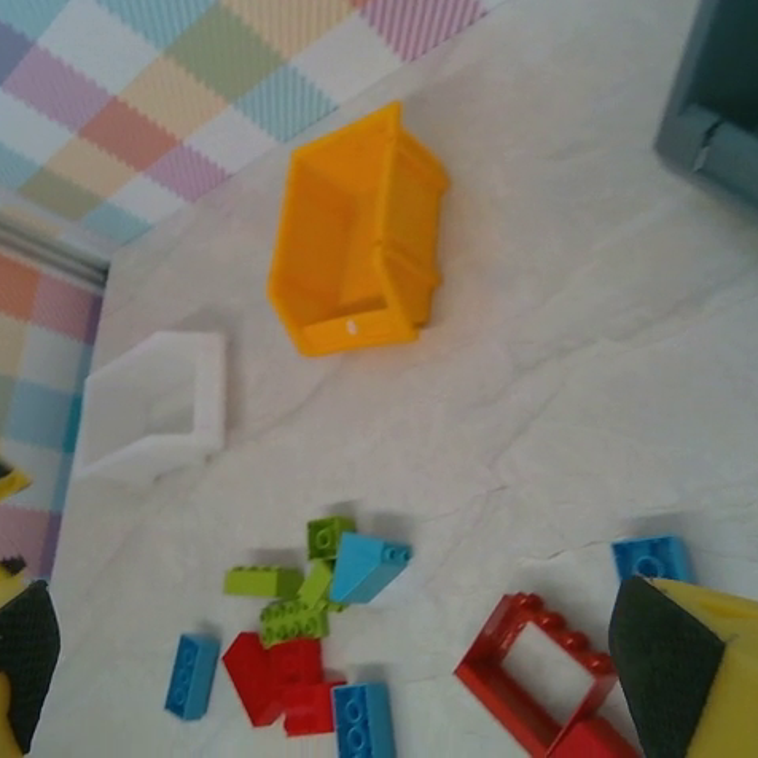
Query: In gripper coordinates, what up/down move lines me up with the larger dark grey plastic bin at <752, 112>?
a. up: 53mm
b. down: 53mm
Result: a.
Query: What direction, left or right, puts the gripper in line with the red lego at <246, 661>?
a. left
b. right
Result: a.
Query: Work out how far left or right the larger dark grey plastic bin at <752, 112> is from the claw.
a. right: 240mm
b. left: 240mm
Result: a.
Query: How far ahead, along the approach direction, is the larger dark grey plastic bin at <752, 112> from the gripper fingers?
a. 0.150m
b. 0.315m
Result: b.
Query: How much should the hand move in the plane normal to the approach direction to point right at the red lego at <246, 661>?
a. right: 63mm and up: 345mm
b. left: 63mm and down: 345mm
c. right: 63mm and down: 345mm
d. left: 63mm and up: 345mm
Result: b.
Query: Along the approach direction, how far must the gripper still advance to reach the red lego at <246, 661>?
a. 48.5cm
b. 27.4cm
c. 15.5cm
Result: b.
